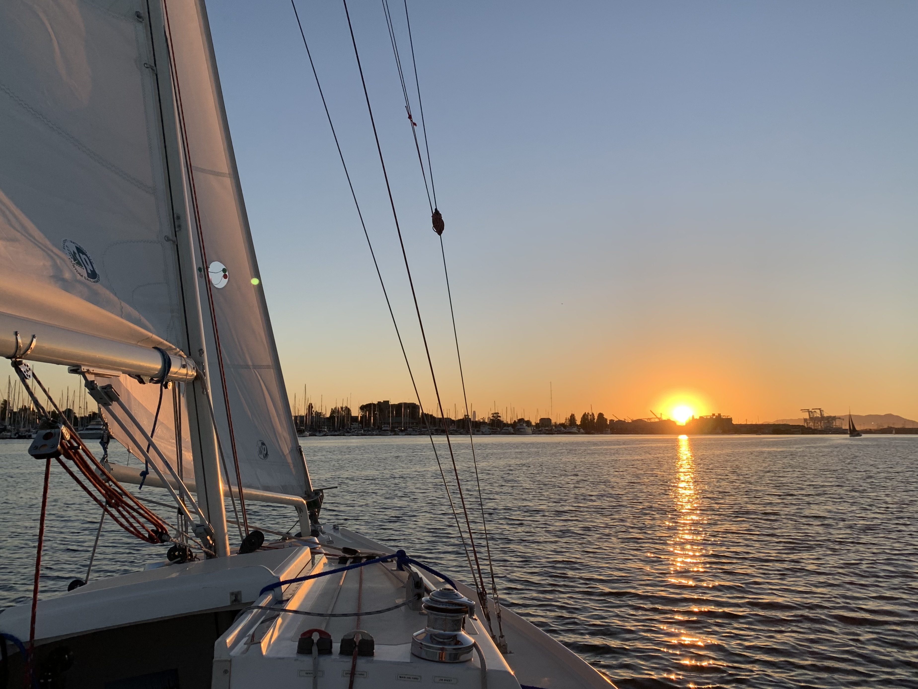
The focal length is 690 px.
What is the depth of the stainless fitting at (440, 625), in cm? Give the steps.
Endpoints: (443, 588), (443, 662)
True size ≈ 14.8 cm
Size in pixels = 662 − 588 = 74 px
Depth = focal length × true size ÷ size in pixels = 690 × 14.8 ÷ 74 = 138.0 cm
